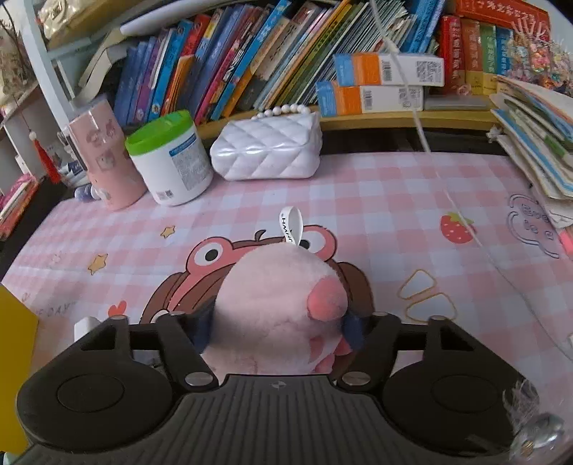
1. what's the gap in depth from the point at (459, 262) to the point at (93, 207)
[1] 130 mm [2] 73 mm [3] 41 mm [4] 231 mm
4
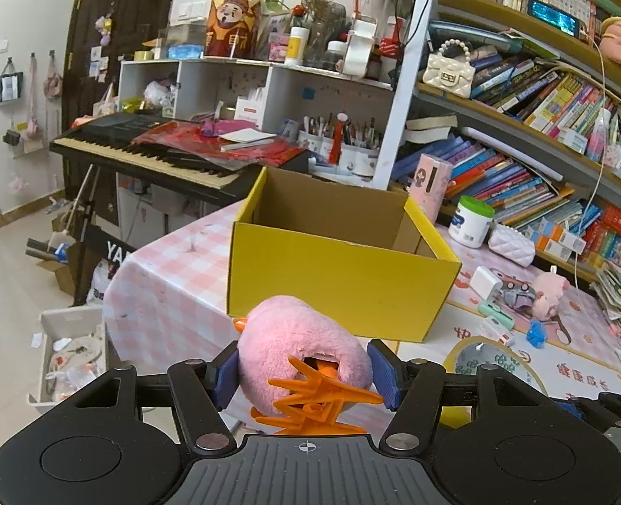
2. what's the gap in depth from the point at (331, 23) to the point at (253, 52)
[1] 129 mm [2] 63 mm [3] 31 mm
1
